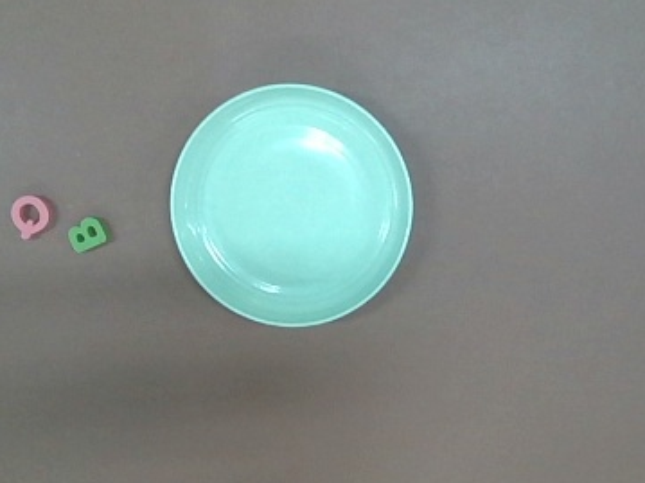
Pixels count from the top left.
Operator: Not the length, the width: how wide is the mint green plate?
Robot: 19.7 cm
